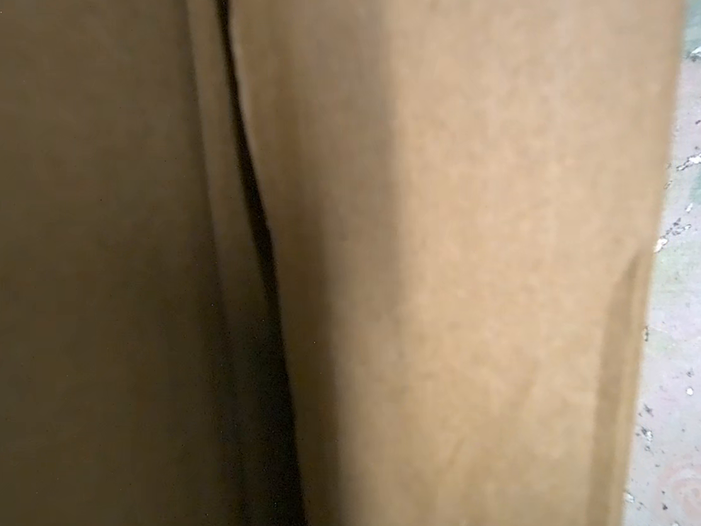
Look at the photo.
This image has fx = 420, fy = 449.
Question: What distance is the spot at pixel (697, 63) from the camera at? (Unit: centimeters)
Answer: 16.6 cm.

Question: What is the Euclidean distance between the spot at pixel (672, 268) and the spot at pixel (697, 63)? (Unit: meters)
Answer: 0.082 m.

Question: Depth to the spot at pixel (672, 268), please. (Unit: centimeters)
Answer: 17.9 cm.

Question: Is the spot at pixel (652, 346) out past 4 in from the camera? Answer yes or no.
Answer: Yes.

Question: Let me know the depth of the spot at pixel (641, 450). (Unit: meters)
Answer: 0.196 m.

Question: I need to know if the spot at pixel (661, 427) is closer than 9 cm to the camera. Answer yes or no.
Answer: No.

